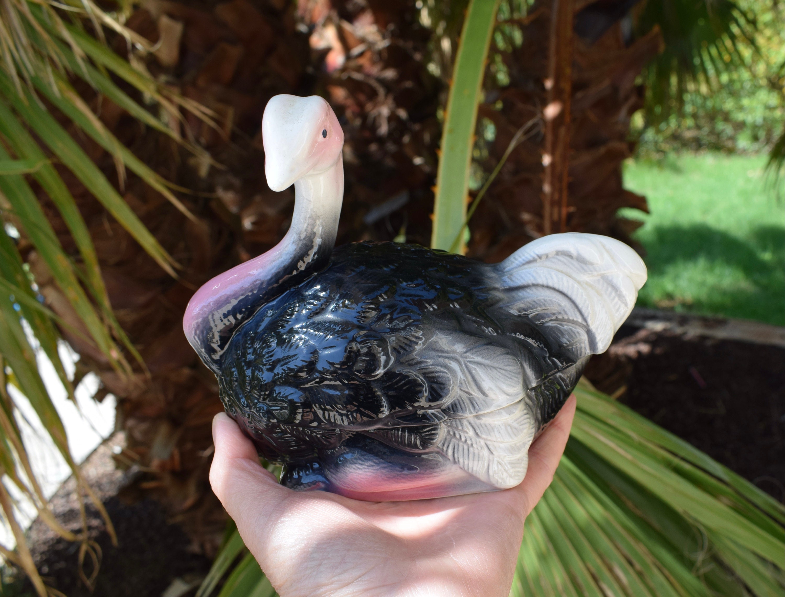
**Question:** Tell me the width of the ceramic bird tureen in the real world.
**Answer:** 14.6 cm

**Question:** depth from camera for the ceramic bird tureen
**Answer:** 27.9 cm

